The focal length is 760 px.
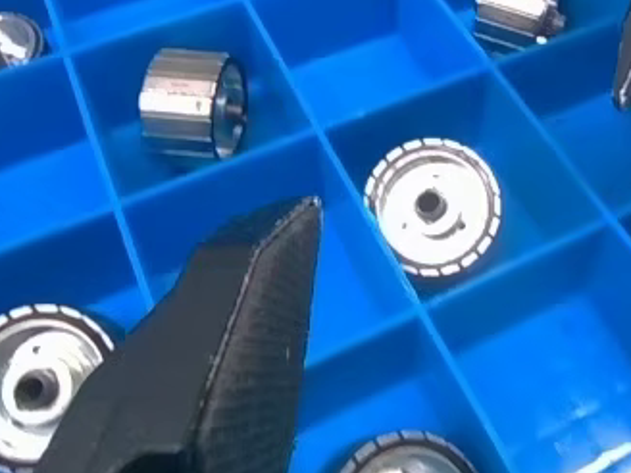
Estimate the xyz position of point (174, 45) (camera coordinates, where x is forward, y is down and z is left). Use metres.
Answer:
(0.226, -0.057, 0.041)

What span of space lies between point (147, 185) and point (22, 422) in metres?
0.076

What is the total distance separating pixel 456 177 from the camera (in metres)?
0.193

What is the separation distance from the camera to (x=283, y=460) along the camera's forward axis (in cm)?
8.7

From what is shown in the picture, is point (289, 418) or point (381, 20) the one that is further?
point (381, 20)

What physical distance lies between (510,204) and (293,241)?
0.131 meters

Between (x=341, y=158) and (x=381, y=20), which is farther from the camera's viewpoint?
(x=381, y=20)

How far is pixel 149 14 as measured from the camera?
268 mm

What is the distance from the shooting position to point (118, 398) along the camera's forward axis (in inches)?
2.75

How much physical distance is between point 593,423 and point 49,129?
0.173m

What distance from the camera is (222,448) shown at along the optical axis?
69mm

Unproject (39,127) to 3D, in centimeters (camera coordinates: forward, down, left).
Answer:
(23.2, -3.2, 8.0)

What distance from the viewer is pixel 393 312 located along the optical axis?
186mm

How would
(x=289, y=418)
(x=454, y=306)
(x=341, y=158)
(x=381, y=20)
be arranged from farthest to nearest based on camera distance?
(x=381, y=20) → (x=341, y=158) → (x=454, y=306) → (x=289, y=418)

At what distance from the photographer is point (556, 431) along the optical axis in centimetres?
18.0

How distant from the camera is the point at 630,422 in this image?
17.9 centimetres

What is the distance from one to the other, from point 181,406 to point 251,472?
0.52 inches

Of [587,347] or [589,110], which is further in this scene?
[589,110]

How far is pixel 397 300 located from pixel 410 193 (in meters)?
0.031

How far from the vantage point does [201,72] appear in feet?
0.692

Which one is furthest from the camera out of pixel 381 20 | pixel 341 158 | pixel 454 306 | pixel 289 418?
pixel 381 20

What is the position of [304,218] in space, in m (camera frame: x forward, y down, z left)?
(0.098, -0.002, 0.001)
